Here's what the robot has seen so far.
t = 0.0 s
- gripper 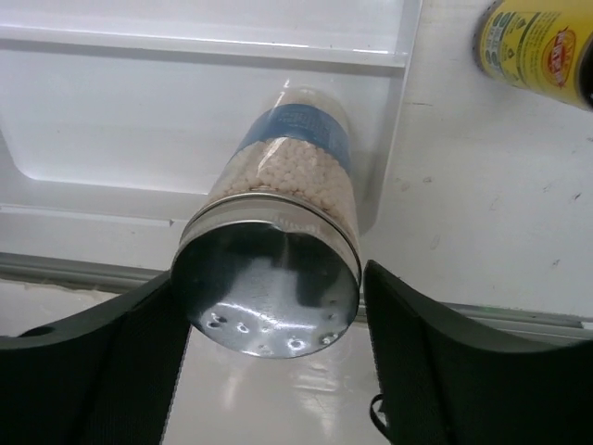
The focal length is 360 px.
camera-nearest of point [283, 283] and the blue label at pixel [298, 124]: Point [283, 283]
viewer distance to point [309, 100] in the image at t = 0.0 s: 20.7 centimeters
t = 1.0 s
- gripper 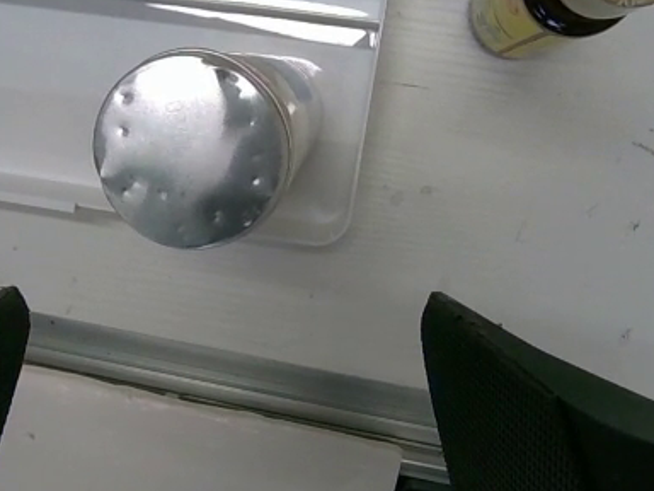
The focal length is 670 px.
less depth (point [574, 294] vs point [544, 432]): Point [544, 432]
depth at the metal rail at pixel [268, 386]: 37.7 centimeters
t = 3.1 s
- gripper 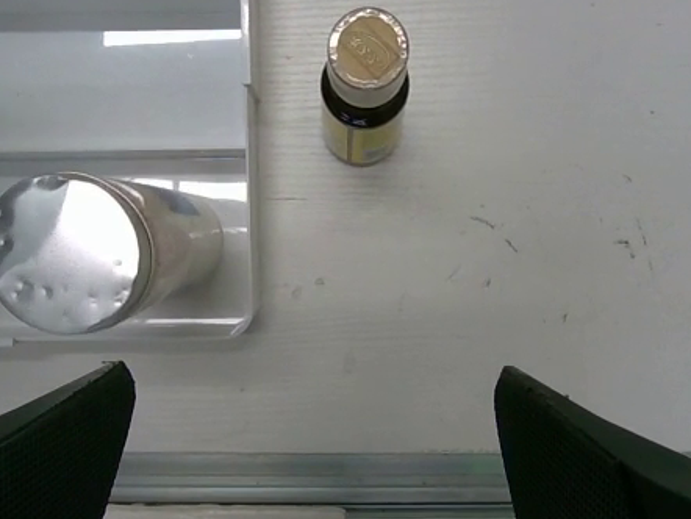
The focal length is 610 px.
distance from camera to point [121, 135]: 36.0 centimeters
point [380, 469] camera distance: 37.5 centimeters
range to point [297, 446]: 37.3 centimeters
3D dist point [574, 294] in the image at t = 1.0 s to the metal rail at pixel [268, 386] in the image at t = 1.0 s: 16.8 centimeters
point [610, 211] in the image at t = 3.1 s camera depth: 36.6 centimeters
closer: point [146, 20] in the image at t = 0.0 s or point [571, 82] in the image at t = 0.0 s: Point [571, 82] in the image at t = 0.0 s
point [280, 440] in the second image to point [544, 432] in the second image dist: 30.1 centimeters
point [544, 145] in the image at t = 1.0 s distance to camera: 33.3 centimeters
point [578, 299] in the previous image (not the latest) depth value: 35.0 centimeters
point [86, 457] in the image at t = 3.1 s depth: 11.9 centimeters
